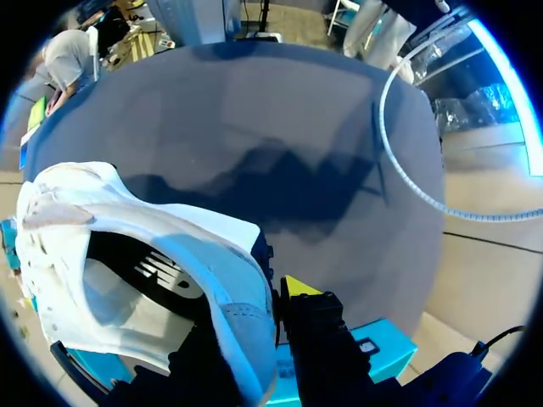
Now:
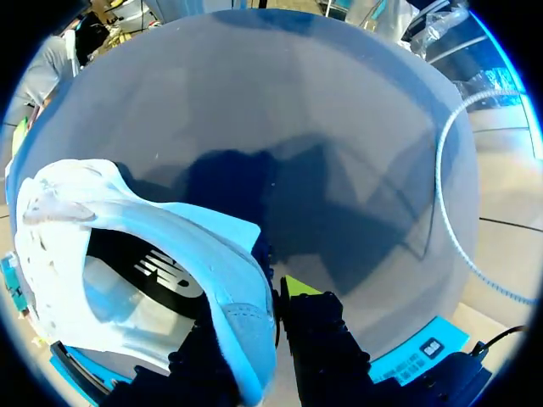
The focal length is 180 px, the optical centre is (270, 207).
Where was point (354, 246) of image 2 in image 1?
[243, 205]
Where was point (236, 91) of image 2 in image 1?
[184, 107]
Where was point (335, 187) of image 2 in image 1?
[230, 163]
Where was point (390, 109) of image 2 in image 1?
[297, 109]
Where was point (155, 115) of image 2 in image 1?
[142, 119]
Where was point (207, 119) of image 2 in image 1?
[166, 123]
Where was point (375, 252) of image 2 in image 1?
[264, 215]
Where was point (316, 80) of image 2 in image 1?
[233, 96]
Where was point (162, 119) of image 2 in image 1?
[145, 121]
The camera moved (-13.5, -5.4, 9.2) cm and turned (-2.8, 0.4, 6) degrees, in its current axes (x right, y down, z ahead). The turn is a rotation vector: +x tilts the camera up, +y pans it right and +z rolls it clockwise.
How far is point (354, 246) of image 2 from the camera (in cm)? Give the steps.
Match in image 1: (243, 205)
Lens distortion: too large to triangulate
Depth ≈ 17.9 cm
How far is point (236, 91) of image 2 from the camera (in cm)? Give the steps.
Match in image 1: (184, 107)
Lens distortion: too large to triangulate
Depth ≈ 14.9 cm
